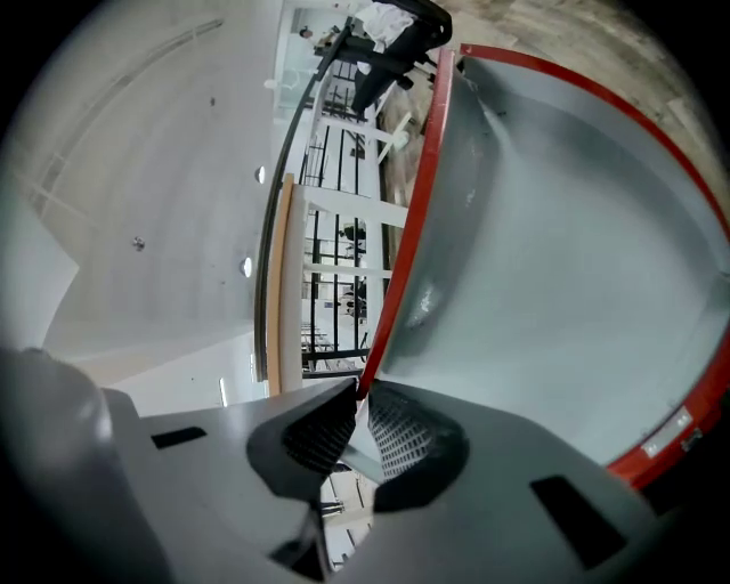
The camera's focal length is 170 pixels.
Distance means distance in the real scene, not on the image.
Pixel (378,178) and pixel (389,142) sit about 0.3 metres from each other.
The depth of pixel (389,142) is 1.2 metres.
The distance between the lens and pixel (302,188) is 0.4 metres.
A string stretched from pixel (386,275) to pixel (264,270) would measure 0.9 metres.
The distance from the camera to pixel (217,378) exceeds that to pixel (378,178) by 2.3 metres.
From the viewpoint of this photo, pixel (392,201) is 1.3 metres away.
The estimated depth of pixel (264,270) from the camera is 1.2 metres.
